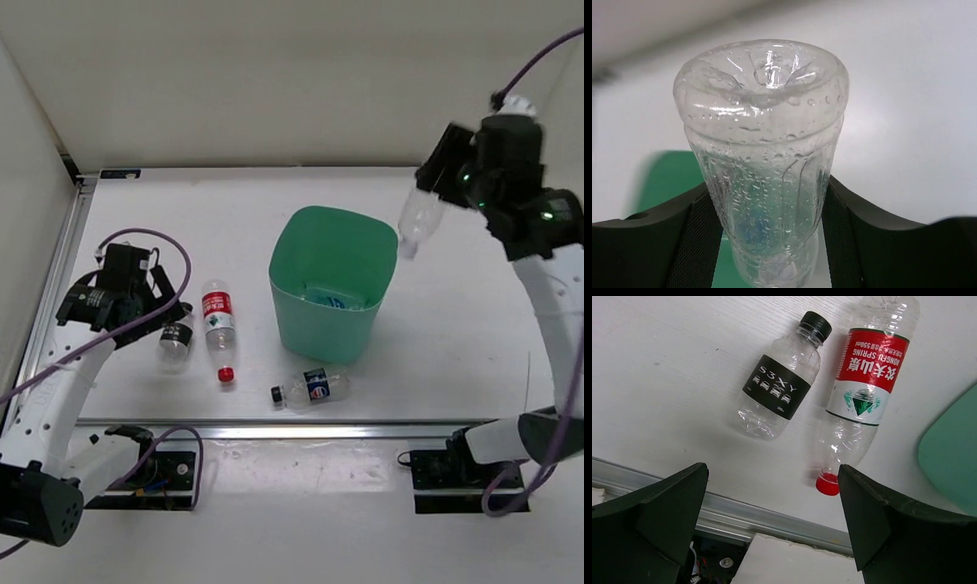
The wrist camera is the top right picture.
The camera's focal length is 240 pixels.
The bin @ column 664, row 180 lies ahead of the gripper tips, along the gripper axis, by 9.4 cm.
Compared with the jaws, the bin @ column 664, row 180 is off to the left.
